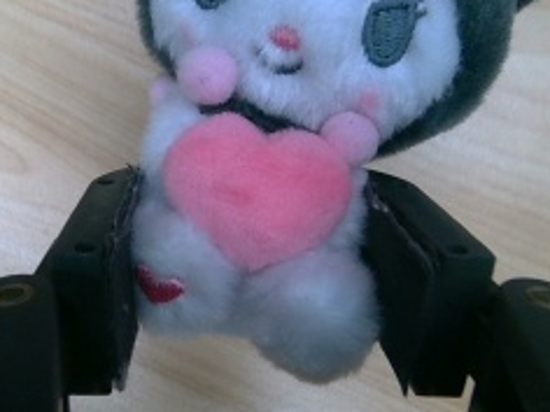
| 3D dist the small plush toy located at (325, 17) to the pink heart located at (257, 185) | 26 mm. |
| the pink heart located at (257, 185) width, estimated | 25 mm. |
